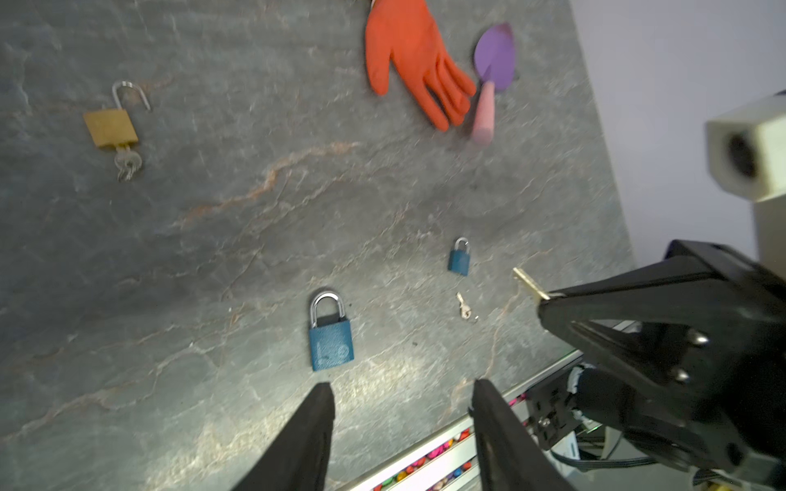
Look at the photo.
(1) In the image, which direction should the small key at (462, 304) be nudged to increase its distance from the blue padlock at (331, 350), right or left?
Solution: right
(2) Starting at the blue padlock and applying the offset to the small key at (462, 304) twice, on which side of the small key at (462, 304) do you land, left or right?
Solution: right
